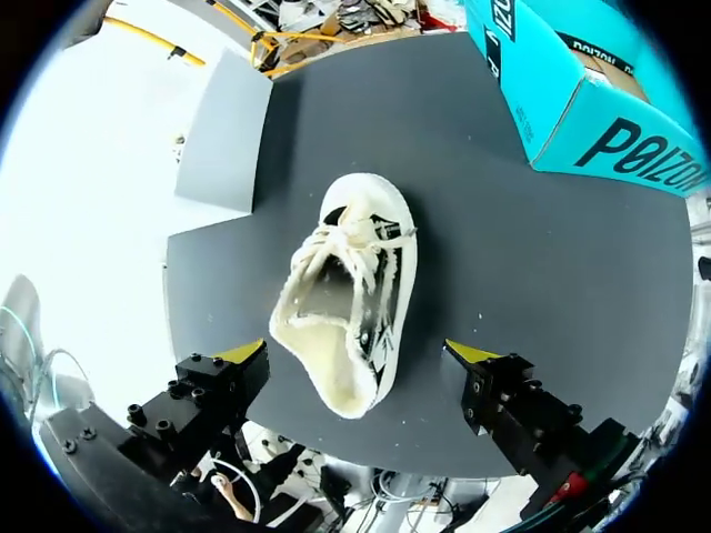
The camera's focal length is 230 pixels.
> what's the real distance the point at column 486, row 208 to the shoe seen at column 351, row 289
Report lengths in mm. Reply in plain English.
The actual distance between the point at column 486, row 208 and the shoe seen at column 351, row 289 is close to 162 mm.
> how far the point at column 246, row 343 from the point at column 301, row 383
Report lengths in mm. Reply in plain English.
distance from the point at column 246, row 343 to the point at column 301, row 383 is roughly 121 mm
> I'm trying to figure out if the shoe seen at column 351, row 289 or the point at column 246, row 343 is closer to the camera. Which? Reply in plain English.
Checking the shoe seen at column 351, row 289 against the point at column 246, row 343, the one with less depth is the shoe seen at column 351, row 289.
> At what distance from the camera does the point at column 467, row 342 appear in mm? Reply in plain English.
The depth of the point at column 467, row 342 is 217 mm.
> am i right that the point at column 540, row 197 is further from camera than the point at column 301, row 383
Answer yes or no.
no
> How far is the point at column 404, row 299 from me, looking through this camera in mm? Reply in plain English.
The camera sees the point at column 404, row 299 at a depth of 229 mm.
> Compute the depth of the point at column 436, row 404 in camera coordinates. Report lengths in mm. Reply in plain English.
In this image, the depth of the point at column 436, row 404 is roughly 224 mm.
